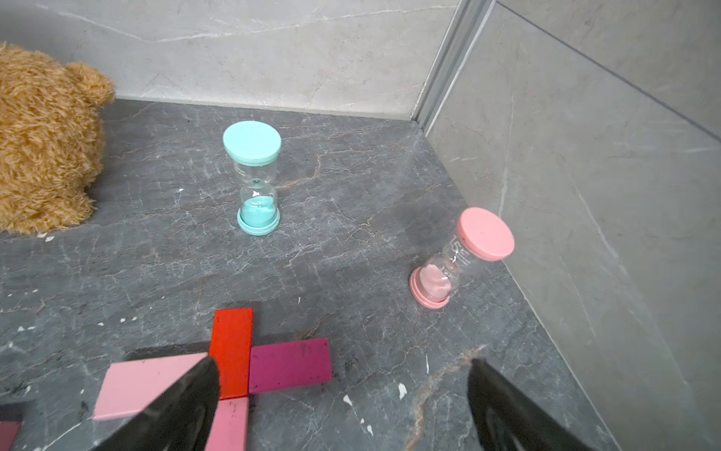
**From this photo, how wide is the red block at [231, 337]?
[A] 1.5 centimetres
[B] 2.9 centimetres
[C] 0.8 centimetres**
[B] 2.9 centimetres

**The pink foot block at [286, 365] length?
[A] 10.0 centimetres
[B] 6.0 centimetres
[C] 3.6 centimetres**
[B] 6.0 centimetres

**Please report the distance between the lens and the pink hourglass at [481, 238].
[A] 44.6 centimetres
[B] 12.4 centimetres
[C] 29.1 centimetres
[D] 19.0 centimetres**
[D] 19.0 centimetres

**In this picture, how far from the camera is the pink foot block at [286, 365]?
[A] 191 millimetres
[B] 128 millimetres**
[A] 191 millimetres

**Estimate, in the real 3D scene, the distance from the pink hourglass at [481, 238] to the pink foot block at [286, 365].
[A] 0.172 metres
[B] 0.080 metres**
[A] 0.172 metres

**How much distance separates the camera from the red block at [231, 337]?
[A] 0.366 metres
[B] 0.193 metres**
[B] 0.193 metres

